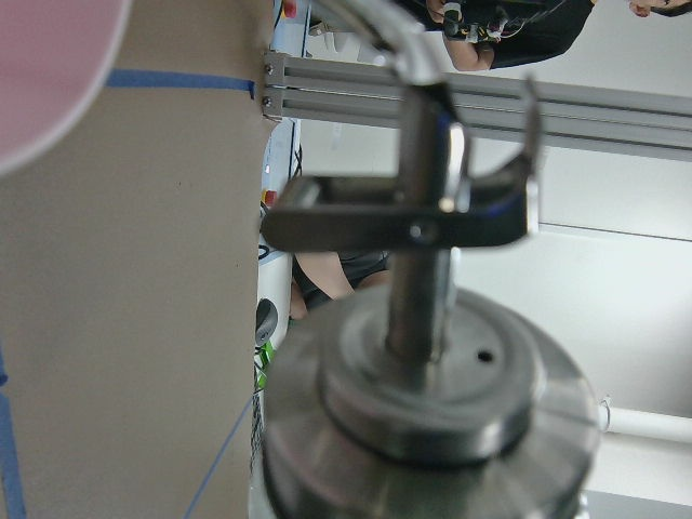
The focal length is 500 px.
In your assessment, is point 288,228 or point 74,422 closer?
point 288,228

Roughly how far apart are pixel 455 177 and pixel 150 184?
26.8 cm

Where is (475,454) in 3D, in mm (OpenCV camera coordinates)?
(29, 45, 114)

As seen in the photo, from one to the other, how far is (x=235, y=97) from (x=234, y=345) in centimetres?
26.8

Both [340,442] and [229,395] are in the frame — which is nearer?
[340,442]

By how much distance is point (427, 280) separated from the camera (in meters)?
0.122

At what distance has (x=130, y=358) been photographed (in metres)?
0.335

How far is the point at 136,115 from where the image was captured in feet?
0.995

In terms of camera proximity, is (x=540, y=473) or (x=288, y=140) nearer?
(x=540, y=473)

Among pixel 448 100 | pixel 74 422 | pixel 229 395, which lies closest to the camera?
pixel 448 100

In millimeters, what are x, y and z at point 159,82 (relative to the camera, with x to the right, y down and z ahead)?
(-122, -113, 324)

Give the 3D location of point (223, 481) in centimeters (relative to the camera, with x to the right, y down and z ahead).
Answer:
(-14.8, 26.7, 59.7)

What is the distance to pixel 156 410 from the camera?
38.6 cm

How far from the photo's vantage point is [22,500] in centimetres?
24.5

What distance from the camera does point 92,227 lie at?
0.273 metres

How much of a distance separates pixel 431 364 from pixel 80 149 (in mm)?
218

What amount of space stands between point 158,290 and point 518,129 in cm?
37.5

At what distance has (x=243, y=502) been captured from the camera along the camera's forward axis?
2.331ft

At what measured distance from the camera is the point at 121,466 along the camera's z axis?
0.343 metres

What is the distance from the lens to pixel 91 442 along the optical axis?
0.301 metres

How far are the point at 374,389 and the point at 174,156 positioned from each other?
0.292 metres

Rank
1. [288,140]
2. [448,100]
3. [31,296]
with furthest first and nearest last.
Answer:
[288,140], [31,296], [448,100]

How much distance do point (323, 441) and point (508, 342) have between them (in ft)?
0.184
